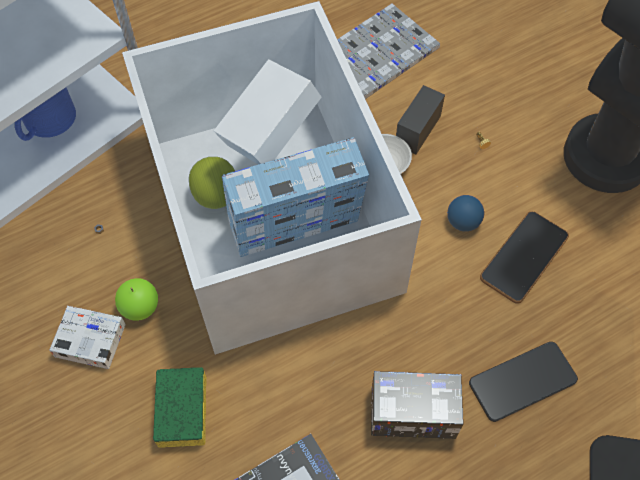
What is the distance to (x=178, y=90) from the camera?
1.30 meters

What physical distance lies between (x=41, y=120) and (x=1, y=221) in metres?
0.17

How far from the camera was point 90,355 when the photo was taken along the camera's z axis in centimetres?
118.5

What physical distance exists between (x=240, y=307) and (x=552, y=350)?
1.500 feet

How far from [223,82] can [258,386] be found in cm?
47.8

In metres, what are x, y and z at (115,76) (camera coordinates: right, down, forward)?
(-0.358, -0.287, 1.464)

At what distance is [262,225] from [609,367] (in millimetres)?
539

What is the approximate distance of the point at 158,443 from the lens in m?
1.13

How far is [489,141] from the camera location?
1.37 metres

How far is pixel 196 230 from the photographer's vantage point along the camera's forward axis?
4.301 ft

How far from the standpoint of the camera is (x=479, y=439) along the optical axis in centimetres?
115.3

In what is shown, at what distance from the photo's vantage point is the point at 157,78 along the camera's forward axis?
1257 mm

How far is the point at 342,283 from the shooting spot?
3.783 ft

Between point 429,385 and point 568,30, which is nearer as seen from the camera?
point 429,385

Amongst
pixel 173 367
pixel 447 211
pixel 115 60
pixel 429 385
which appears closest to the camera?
pixel 429 385

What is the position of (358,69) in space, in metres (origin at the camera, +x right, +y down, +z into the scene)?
(0.067, -0.297, 1.454)

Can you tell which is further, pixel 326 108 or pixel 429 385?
pixel 326 108
